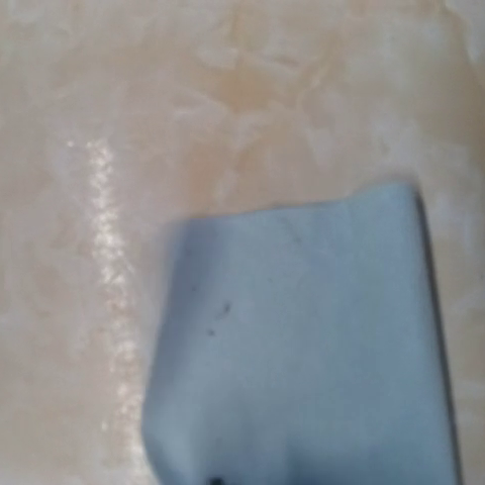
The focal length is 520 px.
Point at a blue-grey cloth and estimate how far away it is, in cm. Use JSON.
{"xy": [298, 374], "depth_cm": 11.5}
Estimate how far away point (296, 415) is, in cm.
11.3
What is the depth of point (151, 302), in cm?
12.8
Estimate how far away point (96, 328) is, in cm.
13.0
